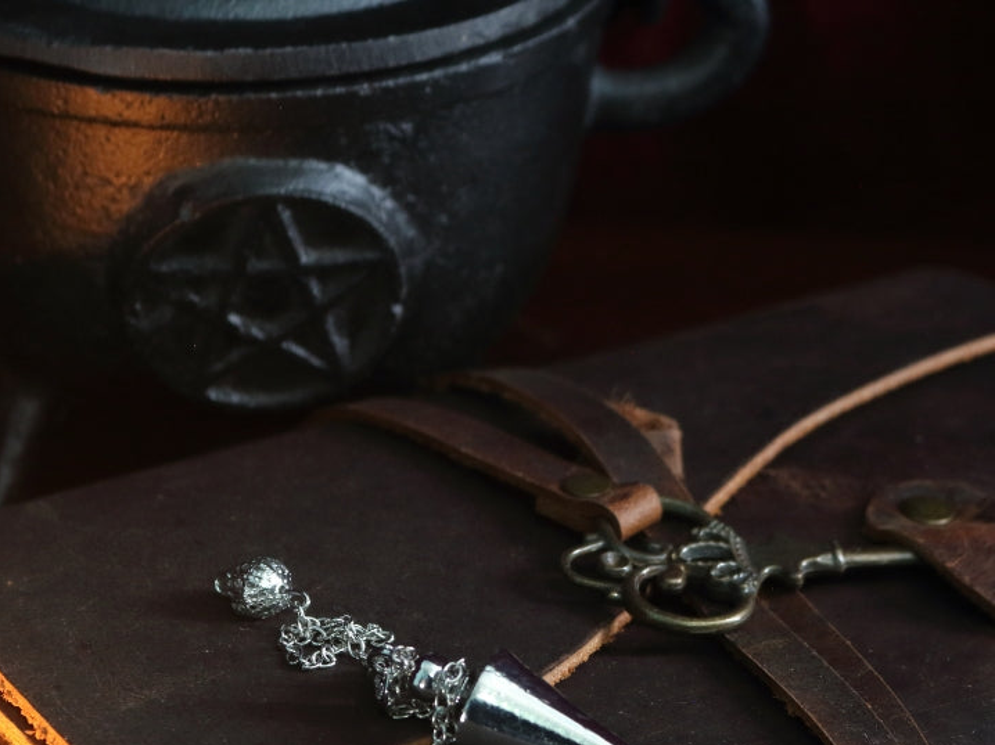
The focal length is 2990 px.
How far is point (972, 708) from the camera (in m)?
0.488
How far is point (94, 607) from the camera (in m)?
0.501
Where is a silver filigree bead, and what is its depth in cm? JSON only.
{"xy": [258, 587], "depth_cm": 49.7}
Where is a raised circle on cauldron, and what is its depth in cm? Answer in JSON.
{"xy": [268, 287], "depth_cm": 56.5}
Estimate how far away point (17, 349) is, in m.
0.582
